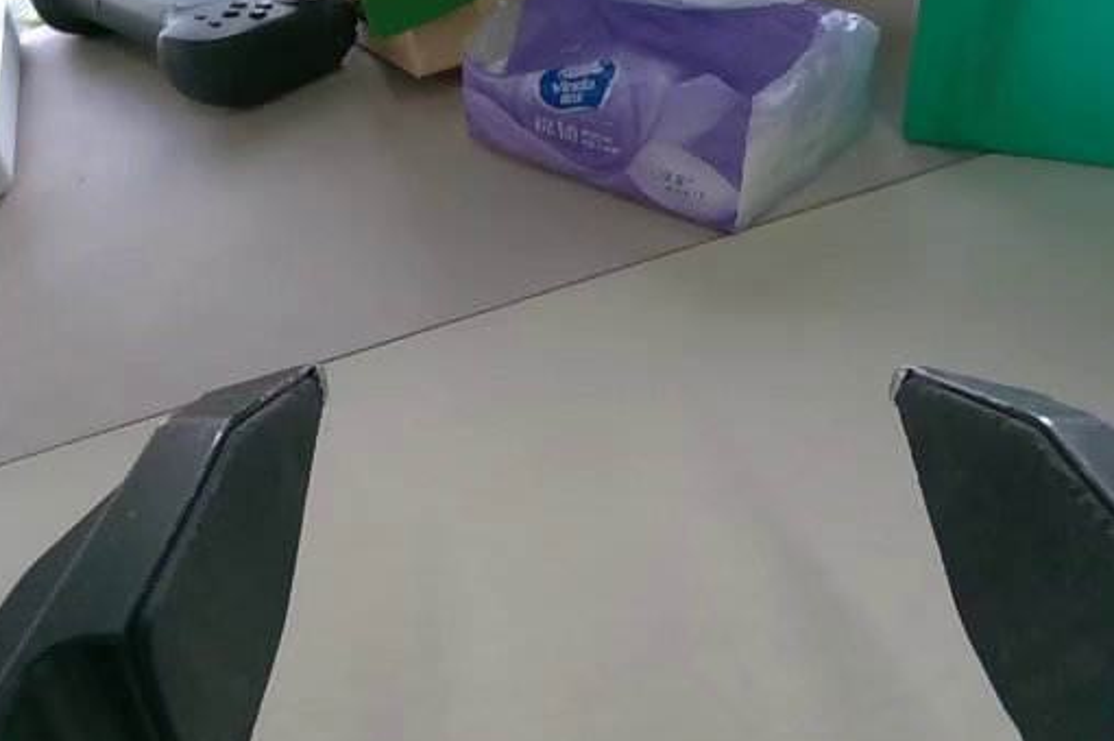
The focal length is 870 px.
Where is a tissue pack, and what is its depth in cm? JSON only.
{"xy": [700, 114], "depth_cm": 27.5}
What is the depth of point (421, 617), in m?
0.187
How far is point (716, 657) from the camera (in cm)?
17.1
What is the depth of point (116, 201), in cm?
36.6
